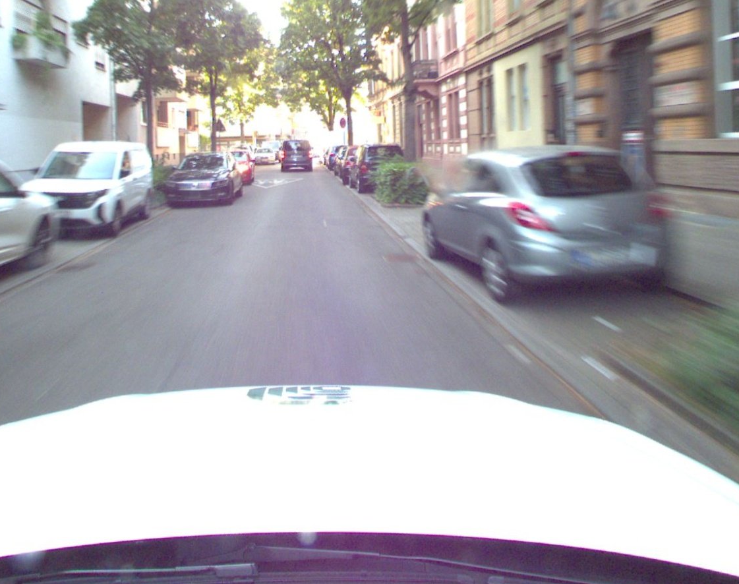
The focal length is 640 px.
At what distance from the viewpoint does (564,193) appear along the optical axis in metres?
5.57

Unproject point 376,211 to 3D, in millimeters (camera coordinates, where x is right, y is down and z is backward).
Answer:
(144, -1872, -15094)

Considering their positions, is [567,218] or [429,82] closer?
[567,218]

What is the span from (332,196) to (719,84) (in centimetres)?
1155

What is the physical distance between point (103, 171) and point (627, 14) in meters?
11.5

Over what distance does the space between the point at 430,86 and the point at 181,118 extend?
71.7 ft

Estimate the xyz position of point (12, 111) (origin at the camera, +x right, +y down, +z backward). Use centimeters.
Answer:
(-1032, -501, -1680)

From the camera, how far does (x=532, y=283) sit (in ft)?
20.2

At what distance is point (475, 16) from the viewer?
73.7 ft

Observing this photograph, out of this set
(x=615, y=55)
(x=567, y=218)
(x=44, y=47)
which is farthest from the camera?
(x=44, y=47)

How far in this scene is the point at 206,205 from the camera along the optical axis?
58.2 feet

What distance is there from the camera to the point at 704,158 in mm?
10877

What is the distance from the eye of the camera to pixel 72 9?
69.1 ft

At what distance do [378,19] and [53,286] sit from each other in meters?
11.9

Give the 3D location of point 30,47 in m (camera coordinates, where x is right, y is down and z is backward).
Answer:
(-9.86, -6.88, -16.63)

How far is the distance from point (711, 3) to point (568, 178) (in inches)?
264

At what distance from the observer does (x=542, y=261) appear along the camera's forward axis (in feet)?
20.0

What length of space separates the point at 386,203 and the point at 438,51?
14957 millimetres

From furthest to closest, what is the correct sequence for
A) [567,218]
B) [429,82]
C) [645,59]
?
1. [429,82]
2. [645,59]
3. [567,218]

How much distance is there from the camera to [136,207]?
42.7 feet

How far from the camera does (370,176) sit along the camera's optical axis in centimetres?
1990

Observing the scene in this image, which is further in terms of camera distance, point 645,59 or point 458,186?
point 645,59

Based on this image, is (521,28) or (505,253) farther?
(521,28)
